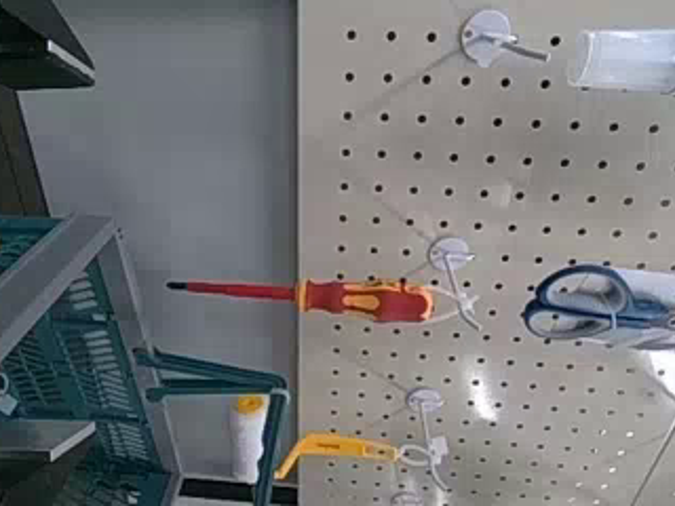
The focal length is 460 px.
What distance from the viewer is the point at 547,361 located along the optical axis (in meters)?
0.459

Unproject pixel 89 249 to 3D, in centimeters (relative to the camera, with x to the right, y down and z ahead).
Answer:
(-14.8, -0.2, 26.5)

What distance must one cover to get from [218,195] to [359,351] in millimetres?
209

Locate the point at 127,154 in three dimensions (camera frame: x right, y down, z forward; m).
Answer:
(-0.197, -0.092, 0.420)

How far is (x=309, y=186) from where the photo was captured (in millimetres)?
391

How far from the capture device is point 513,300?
16.92 inches

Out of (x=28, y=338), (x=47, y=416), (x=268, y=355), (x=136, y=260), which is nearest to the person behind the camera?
(x=28, y=338)

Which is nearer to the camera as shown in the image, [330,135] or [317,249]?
[330,135]

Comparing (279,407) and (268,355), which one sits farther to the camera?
(268,355)

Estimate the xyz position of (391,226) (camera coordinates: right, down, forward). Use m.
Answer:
(0.046, -0.023, 0.403)

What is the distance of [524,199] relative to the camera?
1.266 feet

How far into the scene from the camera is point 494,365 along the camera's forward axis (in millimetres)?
465

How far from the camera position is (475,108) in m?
0.355

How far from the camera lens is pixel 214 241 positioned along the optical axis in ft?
1.498

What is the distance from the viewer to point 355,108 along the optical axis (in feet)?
1.180

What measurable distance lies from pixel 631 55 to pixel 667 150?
15.0cm

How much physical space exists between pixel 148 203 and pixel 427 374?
12.97 inches

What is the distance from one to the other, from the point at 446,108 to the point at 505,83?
1.80 inches

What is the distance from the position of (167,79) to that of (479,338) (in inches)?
14.68

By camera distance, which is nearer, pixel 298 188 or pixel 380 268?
pixel 298 188

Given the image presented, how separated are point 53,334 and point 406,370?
32.5 cm

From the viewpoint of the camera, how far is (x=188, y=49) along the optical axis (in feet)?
1.230

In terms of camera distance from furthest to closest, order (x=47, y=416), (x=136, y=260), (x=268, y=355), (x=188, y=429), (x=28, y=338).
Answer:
(x=188, y=429)
(x=268, y=355)
(x=136, y=260)
(x=47, y=416)
(x=28, y=338)
